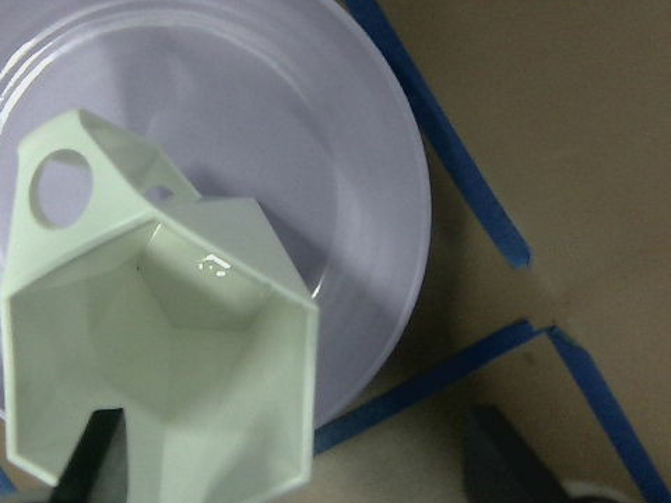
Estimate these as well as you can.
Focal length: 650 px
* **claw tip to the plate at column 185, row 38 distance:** 150 millimeters.
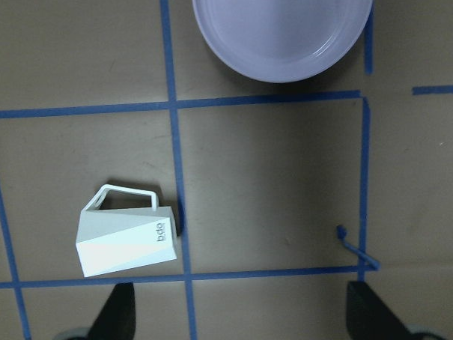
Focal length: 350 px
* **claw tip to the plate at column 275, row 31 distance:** 325 millimeters.
